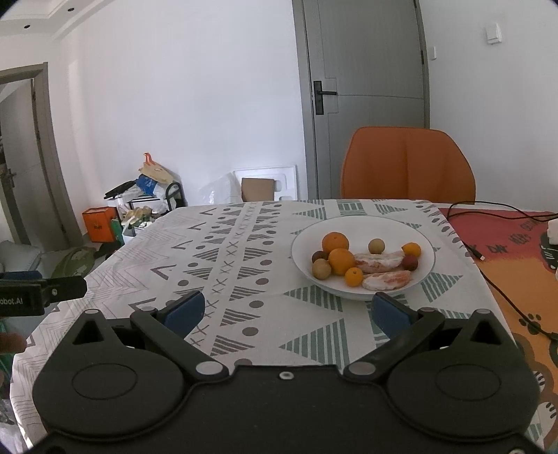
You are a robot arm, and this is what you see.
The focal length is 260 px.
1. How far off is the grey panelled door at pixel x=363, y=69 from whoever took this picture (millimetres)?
1425 mm
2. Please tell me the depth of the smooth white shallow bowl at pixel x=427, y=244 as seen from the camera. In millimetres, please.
345 mm
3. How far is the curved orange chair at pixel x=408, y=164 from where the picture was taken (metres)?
0.805 m
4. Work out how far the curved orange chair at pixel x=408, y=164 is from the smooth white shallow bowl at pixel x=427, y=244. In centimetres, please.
56.2 cm
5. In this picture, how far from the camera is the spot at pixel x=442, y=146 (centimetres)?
74.9 cm
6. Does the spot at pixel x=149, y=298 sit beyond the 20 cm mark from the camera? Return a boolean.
True
